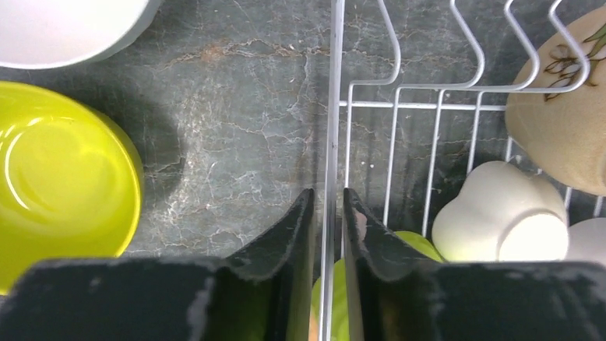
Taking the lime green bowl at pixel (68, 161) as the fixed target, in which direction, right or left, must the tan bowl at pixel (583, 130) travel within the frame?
left
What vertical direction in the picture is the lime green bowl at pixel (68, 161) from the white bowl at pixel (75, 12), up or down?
down
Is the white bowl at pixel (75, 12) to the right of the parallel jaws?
no
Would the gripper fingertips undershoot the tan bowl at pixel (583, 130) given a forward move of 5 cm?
no
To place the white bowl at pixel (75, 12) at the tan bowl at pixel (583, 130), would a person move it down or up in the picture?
down
